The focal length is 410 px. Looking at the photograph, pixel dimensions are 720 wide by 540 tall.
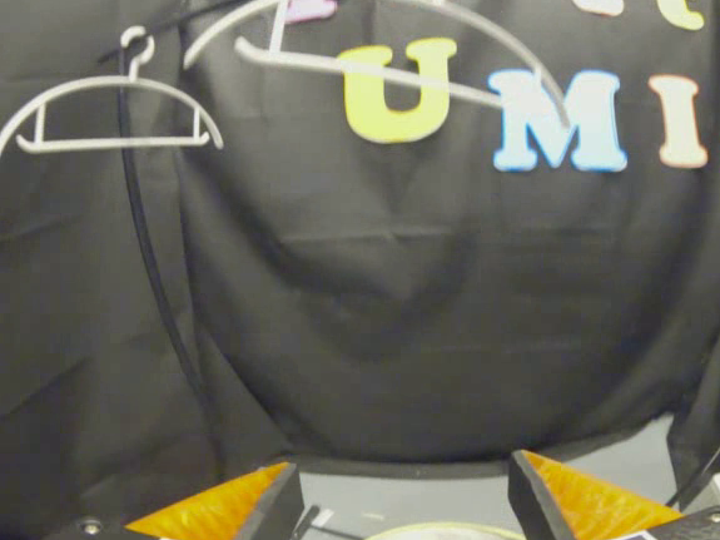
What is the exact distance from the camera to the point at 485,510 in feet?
3.27

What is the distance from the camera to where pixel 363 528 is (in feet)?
3.28

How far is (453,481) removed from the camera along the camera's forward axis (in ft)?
3.76

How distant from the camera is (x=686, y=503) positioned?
2.345 ft

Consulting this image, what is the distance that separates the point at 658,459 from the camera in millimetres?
1032

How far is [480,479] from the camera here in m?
1.13

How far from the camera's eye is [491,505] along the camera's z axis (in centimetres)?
101.1

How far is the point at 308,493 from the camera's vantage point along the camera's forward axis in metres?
1.18

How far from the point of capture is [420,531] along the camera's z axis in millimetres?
611
